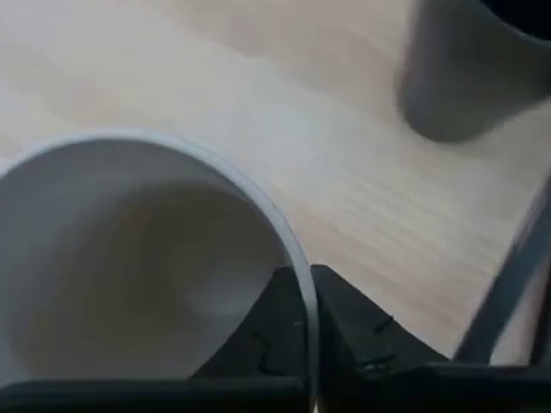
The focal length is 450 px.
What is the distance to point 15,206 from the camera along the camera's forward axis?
0.349 feet

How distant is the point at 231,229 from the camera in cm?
16.3

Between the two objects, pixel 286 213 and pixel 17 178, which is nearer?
pixel 17 178

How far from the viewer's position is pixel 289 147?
25.7 cm

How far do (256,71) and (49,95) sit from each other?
13.3 centimetres

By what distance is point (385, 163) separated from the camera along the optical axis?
0.823 ft

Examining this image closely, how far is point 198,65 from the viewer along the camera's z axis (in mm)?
268

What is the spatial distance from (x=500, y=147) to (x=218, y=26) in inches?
6.85

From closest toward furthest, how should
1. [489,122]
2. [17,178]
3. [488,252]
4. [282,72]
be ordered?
[17,178] < [489,122] < [488,252] < [282,72]

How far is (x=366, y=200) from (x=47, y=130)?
0.654ft

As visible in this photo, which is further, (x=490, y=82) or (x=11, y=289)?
(x=490, y=82)

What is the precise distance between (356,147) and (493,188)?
0.075 metres

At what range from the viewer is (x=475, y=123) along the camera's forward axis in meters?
0.205

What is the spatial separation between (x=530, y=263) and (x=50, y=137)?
287 millimetres

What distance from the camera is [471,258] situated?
0.241 meters

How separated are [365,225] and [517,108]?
9.7cm

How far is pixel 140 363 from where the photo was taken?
0.145m

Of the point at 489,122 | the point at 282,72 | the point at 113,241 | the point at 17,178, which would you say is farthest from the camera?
the point at 282,72

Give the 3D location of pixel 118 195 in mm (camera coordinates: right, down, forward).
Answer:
(-47, -3, 131)

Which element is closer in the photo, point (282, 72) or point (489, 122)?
point (489, 122)

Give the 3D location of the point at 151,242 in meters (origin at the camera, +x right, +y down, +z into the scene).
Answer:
(-0.044, 0.013, 0.157)

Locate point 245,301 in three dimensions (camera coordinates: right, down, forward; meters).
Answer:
(-0.012, 0.037, 0.173)

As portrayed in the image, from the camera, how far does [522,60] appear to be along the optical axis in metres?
0.131
